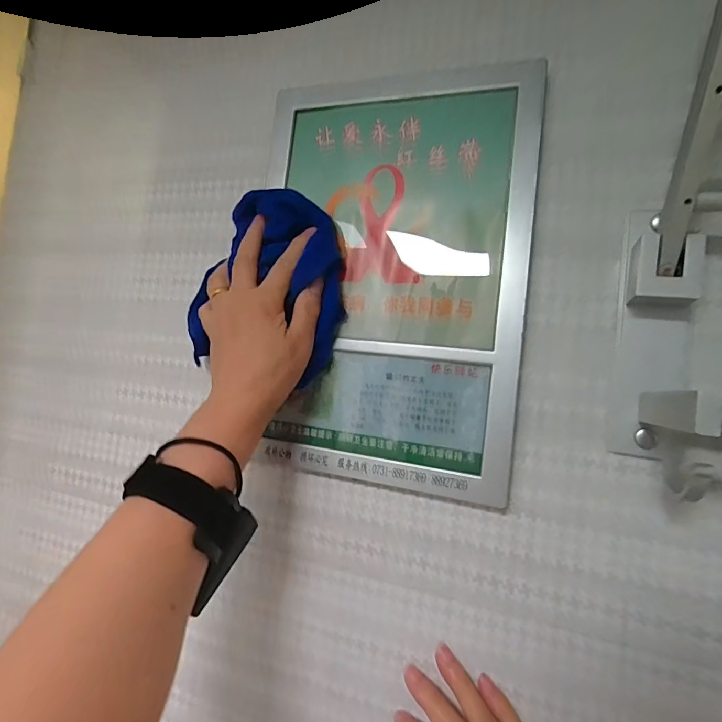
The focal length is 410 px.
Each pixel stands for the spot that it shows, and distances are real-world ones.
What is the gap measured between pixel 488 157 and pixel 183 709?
0.50m

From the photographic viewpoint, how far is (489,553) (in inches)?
11.32

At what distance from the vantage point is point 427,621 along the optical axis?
0.964 feet

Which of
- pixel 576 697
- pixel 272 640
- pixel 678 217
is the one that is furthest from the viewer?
pixel 272 640

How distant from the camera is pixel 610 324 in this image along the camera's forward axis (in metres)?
0.27

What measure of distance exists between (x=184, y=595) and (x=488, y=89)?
388mm

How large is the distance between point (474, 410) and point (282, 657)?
24.6 cm

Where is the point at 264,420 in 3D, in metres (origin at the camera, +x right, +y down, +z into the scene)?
(-0.064, 0.040, 0.273)

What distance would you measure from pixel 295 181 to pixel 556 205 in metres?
0.21

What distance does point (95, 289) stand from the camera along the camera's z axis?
0.42 metres

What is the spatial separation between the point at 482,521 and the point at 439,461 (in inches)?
2.04

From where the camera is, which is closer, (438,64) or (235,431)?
(235,431)

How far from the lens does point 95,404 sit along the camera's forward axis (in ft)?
1.32

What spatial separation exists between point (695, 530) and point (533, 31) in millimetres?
370

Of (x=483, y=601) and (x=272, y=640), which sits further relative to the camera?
(x=272, y=640)

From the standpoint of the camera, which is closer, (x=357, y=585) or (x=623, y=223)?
(x=623, y=223)

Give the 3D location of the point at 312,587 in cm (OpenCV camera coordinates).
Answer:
(-3.8, 17.7, 32.0)

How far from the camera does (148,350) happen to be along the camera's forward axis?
1.285 ft

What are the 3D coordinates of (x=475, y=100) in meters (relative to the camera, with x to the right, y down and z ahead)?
(0.086, -0.196, 0.309)

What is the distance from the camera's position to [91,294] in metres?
0.42

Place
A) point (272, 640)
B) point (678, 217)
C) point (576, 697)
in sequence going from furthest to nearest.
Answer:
point (272, 640) > point (576, 697) > point (678, 217)

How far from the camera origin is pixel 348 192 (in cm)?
33.1

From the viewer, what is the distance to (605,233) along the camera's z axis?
0.916ft
